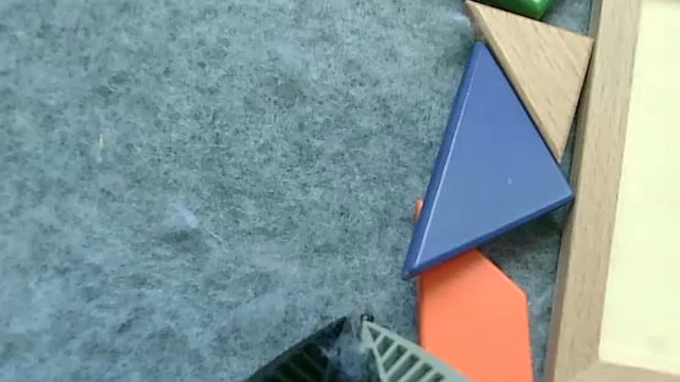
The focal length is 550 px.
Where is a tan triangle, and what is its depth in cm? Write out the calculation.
Location: (544, 58)
Edges: (511, 82), (584, 36)
Size in the image = sqrt((584 - 511)^2 + (82 - 36)^2) = 86 px
True size: about 2.1 cm
Distance from the camera = focal length * true size / size in the image = 550 * 2.1 / 86 = 13.4 cm
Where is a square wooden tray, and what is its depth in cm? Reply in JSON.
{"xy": [667, 318], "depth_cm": 13.4}
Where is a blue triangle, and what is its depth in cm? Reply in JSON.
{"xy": [498, 178], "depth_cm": 12.9}
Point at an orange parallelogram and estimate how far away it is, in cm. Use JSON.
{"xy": [473, 315], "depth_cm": 12.6}
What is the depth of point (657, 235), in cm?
13.6
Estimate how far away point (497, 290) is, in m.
0.128
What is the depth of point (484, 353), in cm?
12.4
